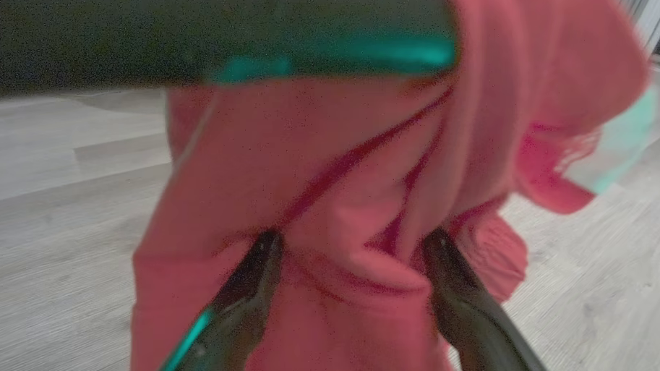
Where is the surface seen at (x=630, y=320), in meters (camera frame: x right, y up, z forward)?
(0.681, -0.306, 0.774)

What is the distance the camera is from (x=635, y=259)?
3.133 ft

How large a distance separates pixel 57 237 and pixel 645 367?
1239 millimetres

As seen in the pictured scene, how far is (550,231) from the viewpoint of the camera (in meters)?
1.009

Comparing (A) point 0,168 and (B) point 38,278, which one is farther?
(A) point 0,168

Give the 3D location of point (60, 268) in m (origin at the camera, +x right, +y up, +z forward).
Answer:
(-0.525, -0.162, 0.721)

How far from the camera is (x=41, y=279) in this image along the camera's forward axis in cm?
69.5

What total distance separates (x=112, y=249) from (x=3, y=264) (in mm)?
189

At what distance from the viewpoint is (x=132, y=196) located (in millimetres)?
922

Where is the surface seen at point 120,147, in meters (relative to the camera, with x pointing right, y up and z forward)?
(-0.624, 0.113, 1.104)

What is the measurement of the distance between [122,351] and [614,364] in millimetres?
906

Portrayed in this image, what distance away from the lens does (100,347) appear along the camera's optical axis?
600 mm

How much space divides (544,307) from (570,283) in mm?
132

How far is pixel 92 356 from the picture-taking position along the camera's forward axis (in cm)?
58.5

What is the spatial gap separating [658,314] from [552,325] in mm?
309

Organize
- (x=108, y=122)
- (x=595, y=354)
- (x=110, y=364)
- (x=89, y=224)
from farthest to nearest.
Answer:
1. (x=108, y=122)
2. (x=89, y=224)
3. (x=595, y=354)
4. (x=110, y=364)

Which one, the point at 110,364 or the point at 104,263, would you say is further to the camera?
the point at 104,263

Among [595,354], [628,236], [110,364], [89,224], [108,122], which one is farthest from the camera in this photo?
[108,122]

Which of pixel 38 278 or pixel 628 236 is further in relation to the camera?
pixel 628 236

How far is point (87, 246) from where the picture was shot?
0.772m

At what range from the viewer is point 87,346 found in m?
0.598

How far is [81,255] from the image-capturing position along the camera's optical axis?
75.1 centimetres

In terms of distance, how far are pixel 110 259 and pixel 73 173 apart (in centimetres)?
36.0
